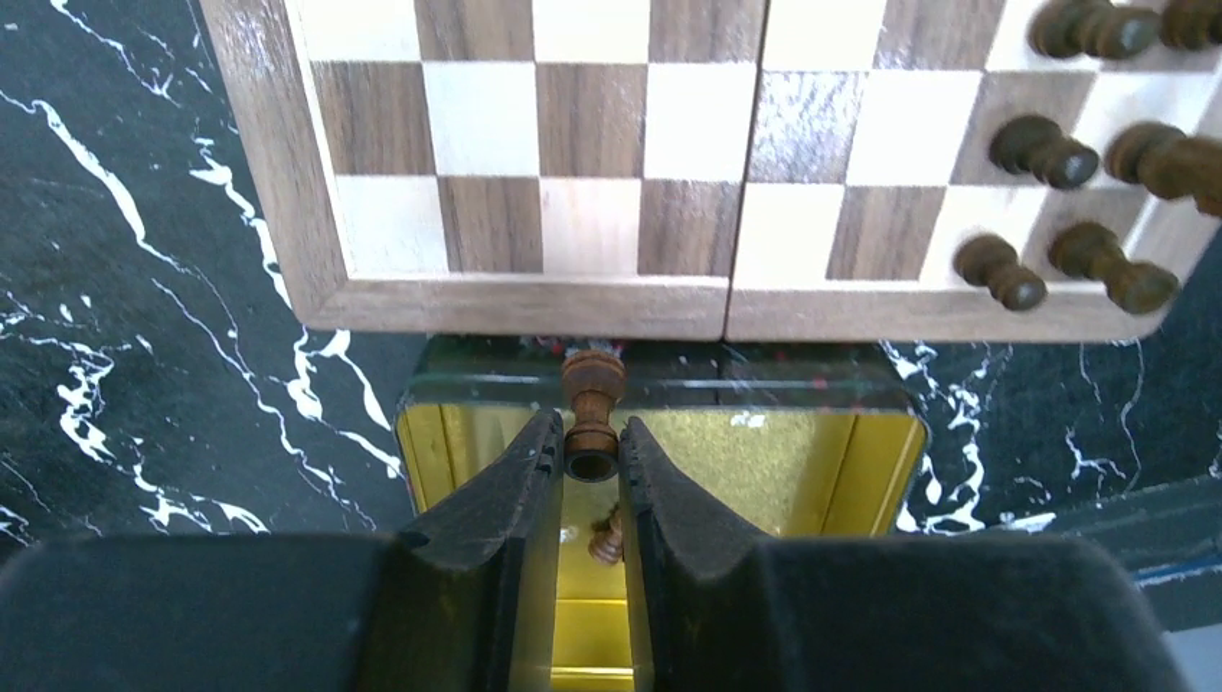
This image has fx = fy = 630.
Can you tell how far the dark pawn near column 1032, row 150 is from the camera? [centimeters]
I'd estimate 15.9 centimeters.
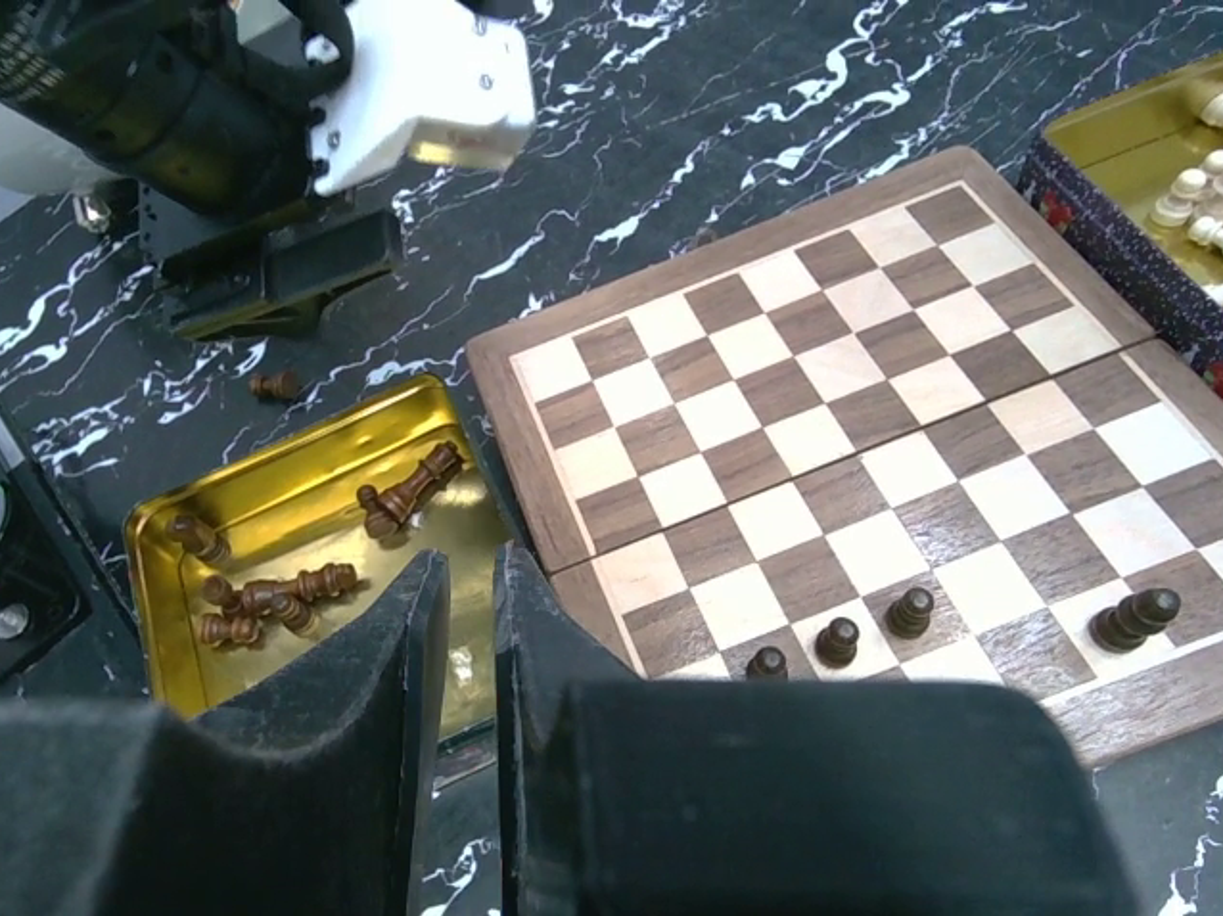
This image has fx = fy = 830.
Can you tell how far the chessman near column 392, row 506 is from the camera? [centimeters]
I'd estimate 40.7 centimeters.
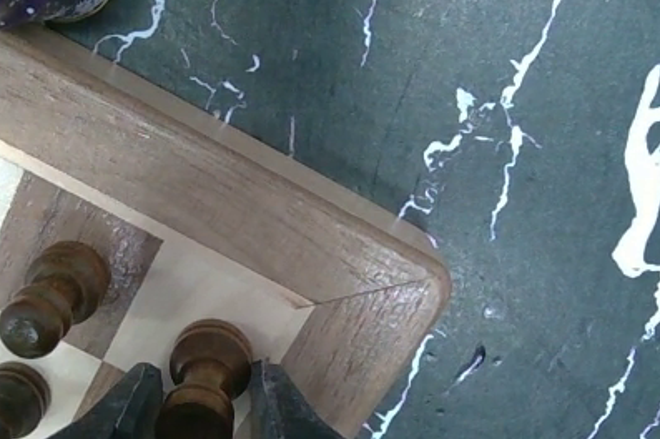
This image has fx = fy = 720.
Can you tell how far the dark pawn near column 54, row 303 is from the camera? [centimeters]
I'd estimate 12.6 centimeters.
